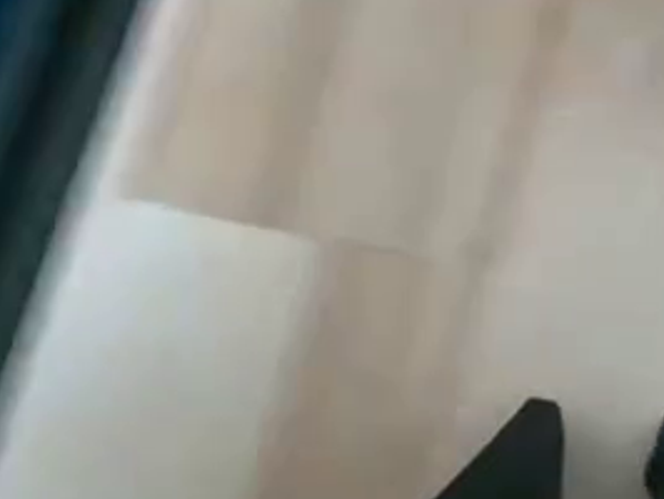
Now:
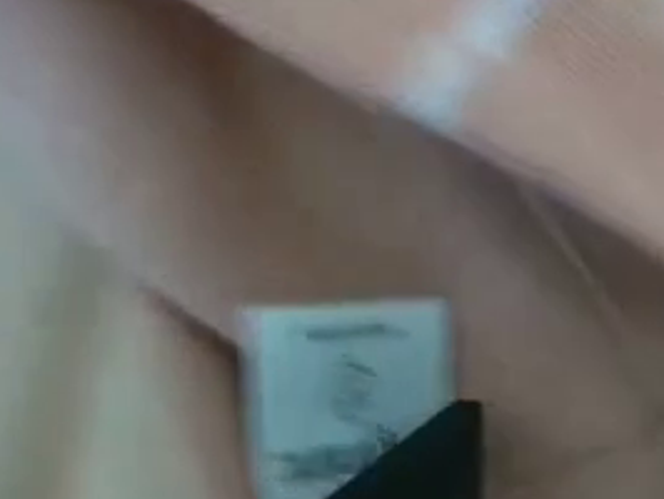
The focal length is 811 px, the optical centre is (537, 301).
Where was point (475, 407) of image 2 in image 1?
on the gripper
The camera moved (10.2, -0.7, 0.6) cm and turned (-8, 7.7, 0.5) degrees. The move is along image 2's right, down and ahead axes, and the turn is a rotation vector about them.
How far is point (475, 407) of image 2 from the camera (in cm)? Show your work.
Match in image 1: it moves with the camera, so can't triangulate
Depth by eye ≈ 10.4 cm
